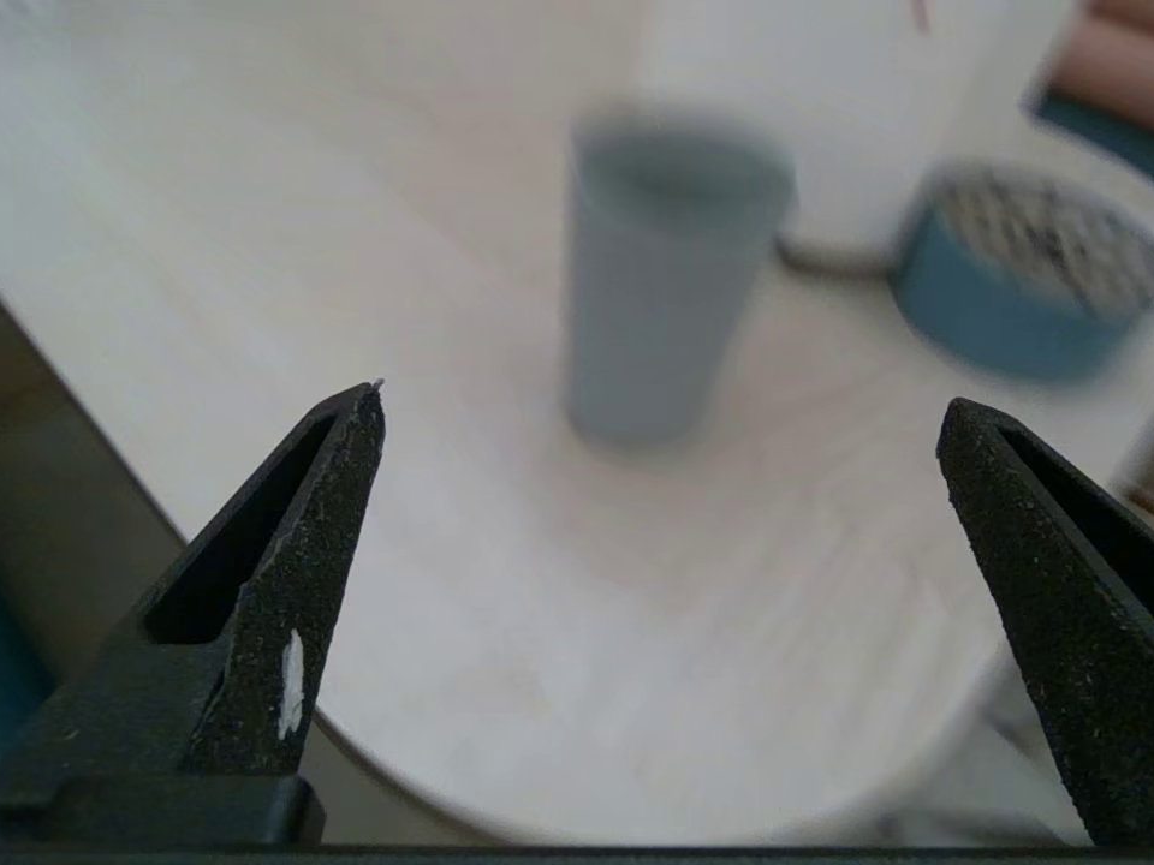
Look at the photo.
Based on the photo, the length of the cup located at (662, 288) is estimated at 12.2 cm.
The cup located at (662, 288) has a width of 6.5 cm.
